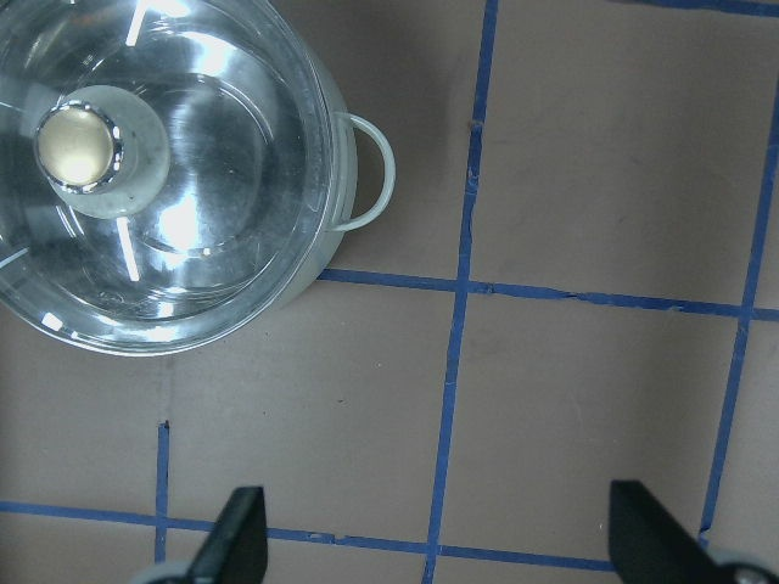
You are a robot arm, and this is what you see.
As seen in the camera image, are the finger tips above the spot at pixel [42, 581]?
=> yes
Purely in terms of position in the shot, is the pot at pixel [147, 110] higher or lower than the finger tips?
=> higher
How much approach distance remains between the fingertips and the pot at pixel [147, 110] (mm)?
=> 157 millimetres
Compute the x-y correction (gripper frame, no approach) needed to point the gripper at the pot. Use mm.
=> left: 142 millimetres; up: 138 millimetres
